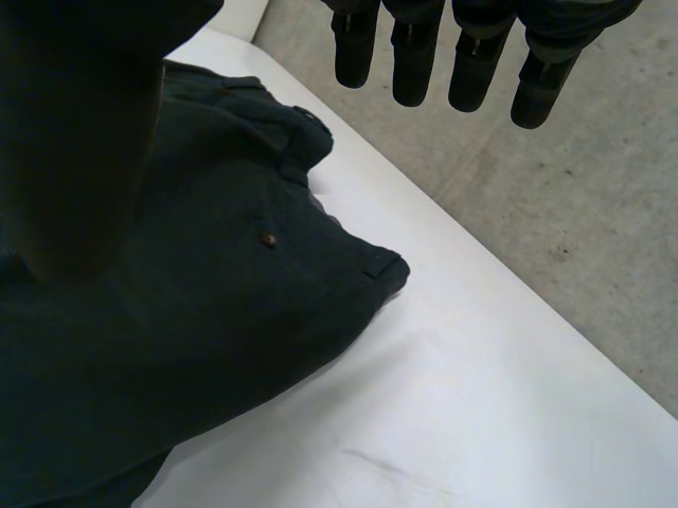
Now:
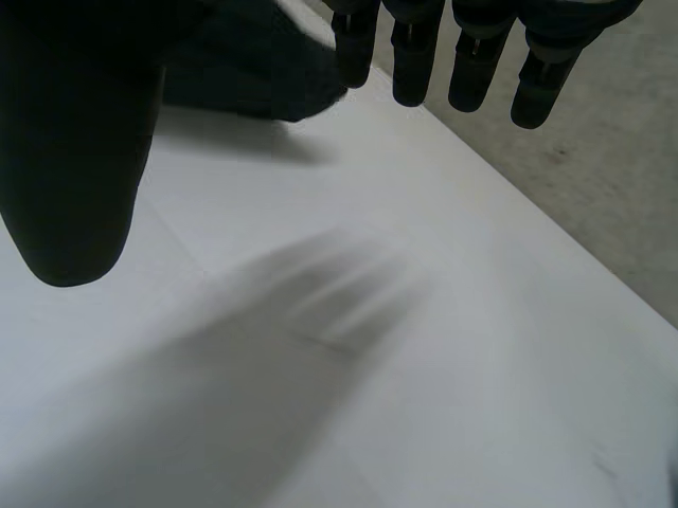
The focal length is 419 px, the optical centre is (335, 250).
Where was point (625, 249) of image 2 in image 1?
[631, 346]
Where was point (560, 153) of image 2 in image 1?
[564, 252]
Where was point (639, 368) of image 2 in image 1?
[658, 474]
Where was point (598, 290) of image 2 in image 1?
[608, 388]
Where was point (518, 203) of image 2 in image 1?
[526, 298]
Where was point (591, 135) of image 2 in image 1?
[592, 237]
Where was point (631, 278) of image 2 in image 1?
[640, 376]
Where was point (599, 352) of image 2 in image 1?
[616, 456]
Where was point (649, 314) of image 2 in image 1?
[662, 414]
